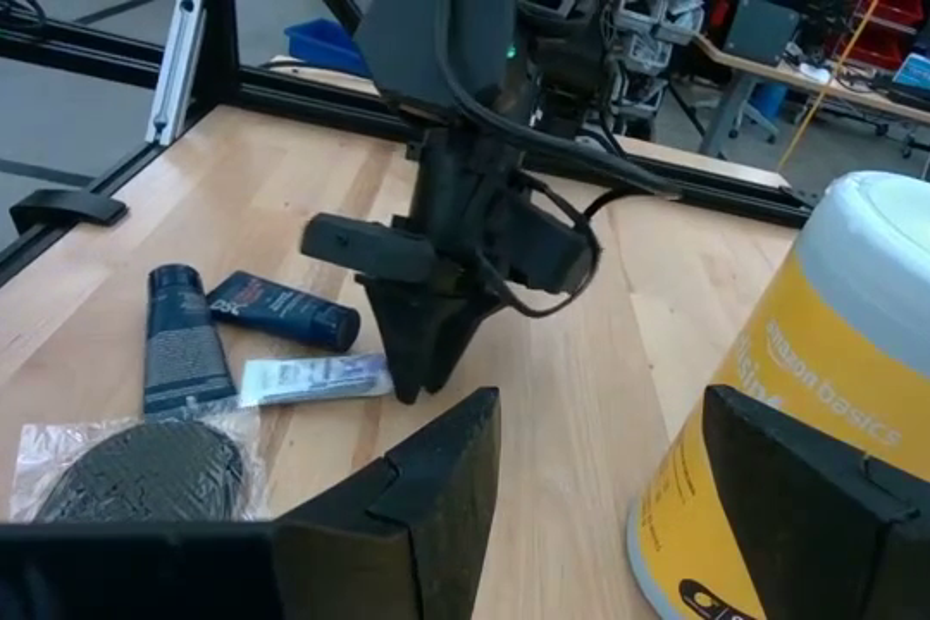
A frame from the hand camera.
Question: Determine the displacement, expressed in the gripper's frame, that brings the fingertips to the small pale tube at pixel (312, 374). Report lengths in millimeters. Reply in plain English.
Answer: In the gripper frame, the offset from the fingertips to the small pale tube at pixel (312, 374) is 149 mm to the left, 94 mm down and 197 mm forward.

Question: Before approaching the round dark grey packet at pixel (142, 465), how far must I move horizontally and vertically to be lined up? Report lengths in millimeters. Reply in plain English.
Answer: The horizontal and vertical correction to target the round dark grey packet at pixel (142, 465) is 202 mm to the left and 104 mm down.

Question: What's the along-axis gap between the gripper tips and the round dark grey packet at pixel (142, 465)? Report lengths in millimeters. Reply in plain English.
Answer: For the fingertips to be even with the round dark grey packet at pixel (142, 465), the arm must advance 122 mm.

